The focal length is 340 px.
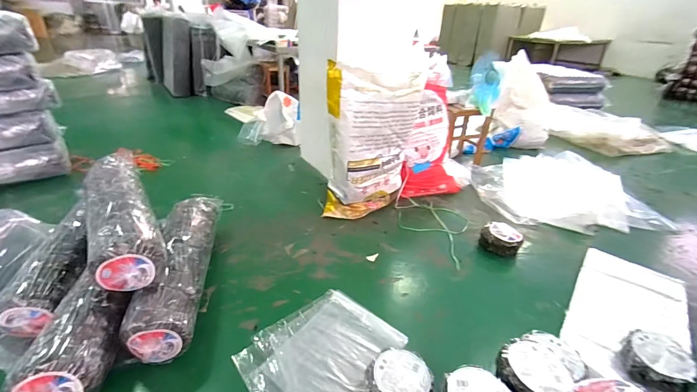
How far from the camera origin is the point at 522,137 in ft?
8.295

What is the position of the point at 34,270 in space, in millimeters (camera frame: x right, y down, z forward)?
(-981, 231, 1047)

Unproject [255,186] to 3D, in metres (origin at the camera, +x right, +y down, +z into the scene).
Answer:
(-0.578, -0.060, 2.072)

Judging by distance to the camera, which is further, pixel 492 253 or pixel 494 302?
pixel 492 253

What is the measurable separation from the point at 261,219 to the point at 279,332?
70.6cm

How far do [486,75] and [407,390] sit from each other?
1747 millimetres

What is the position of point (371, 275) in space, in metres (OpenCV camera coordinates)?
(0.096, 0.328, 1.384)

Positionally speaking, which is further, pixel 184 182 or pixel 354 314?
pixel 184 182

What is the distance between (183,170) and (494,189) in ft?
6.600

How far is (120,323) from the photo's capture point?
3.108 ft

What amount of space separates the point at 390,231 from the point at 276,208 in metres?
0.626

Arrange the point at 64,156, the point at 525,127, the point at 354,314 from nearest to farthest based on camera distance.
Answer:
1. the point at 354,314
2. the point at 64,156
3. the point at 525,127

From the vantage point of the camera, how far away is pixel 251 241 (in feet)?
5.030

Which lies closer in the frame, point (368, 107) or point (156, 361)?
point (156, 361)

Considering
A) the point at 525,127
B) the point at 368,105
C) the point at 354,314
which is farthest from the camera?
the point at 525,127

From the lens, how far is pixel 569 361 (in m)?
0.977

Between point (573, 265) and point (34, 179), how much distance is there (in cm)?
284.5

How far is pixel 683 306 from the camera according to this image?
1.284m

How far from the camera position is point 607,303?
4.226 ft

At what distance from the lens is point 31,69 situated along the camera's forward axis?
1.818 m

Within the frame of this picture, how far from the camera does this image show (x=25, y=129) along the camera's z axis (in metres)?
1.847

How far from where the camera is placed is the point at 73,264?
110.6cm

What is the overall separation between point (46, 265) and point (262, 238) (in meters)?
0.742
